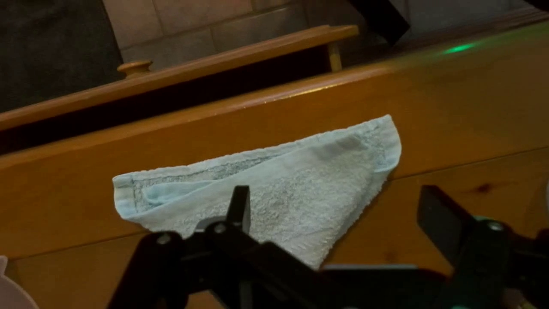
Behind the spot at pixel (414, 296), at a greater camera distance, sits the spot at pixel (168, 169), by 16.2 centimetres.
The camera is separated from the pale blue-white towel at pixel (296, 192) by 24.5 centimetres.
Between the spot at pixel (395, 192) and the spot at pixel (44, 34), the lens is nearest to the spot at pixel (395, 192).
